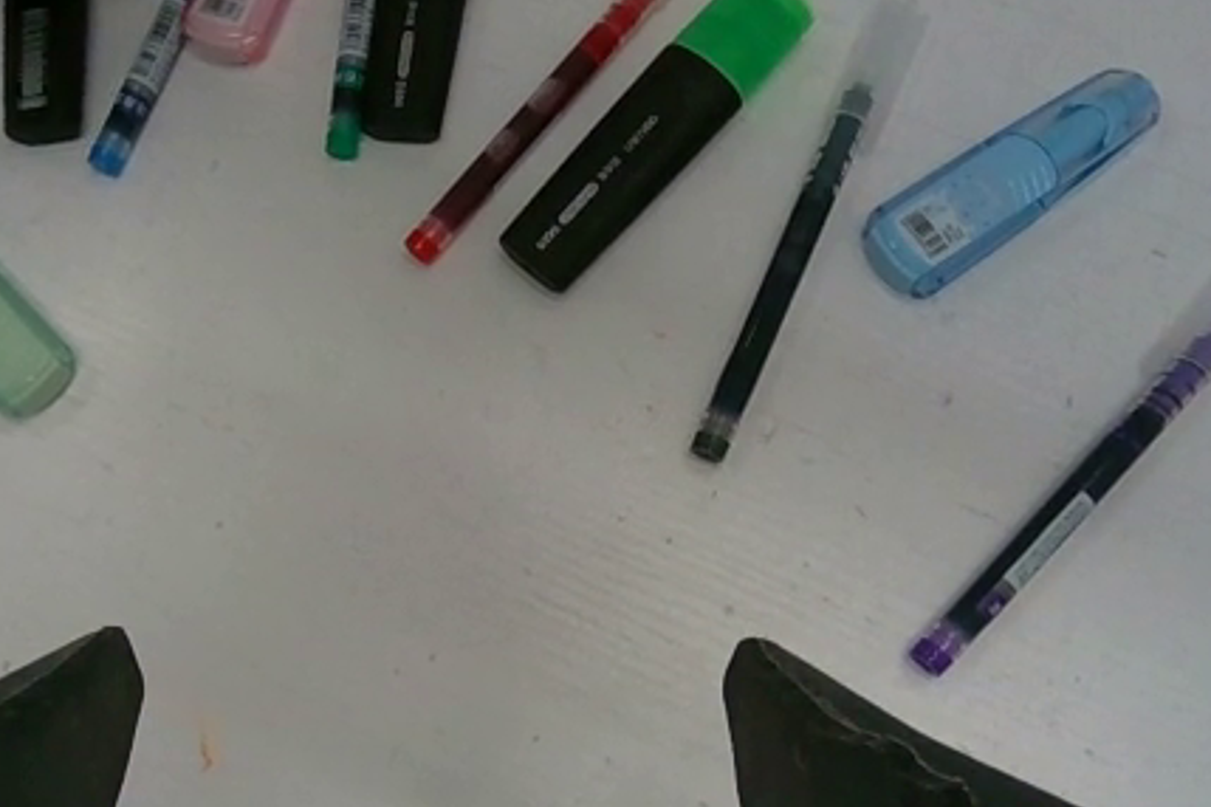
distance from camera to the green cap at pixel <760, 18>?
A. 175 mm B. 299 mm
B
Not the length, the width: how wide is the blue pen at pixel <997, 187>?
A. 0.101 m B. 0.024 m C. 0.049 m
B
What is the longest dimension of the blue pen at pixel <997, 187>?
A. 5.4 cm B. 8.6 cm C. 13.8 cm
B
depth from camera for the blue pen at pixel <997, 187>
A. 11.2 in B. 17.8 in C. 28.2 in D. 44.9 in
A
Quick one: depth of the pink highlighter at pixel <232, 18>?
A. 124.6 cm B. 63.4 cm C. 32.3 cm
C
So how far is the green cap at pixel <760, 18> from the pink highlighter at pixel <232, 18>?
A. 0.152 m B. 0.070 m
A
